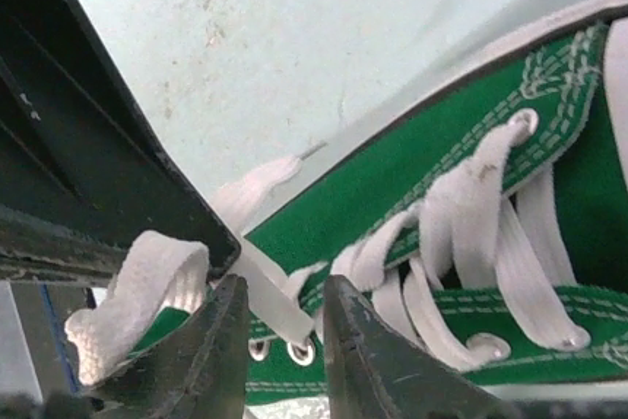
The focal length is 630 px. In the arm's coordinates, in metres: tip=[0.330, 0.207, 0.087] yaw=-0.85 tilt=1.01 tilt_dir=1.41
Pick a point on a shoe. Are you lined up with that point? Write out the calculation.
Shoe: at (614, 218)
Where the gripper would land if lowered vertically: (282, 288)
Error right in the image: about 0.060 m
Error up in the image: about 0.019 m
Image right, in the arm's axes = (cos(yaw), sin(yaw)) = (cos(-0.85), sin(-0.85)) = (0.660, -0.751)
Image up, in the arm's axes = (-sin(yaw), cos(yaw)) = (0.751, 0.660)
Move = error right * image right + error up * image up = 0.060 * (0.660, -0.751) + 0.019 * (0.751, 0.660) = (0.054, -0.033) m
New position = tip + move = (0.330, 0.207) + (0.054, -0.033) = (0.384, 0.174) m
Distance to move = sqrt(0.054^2 + (-0.033)^2) = 0.063 m
Lined up (within 0.02 m)? 0.063 >= 0.02, so no
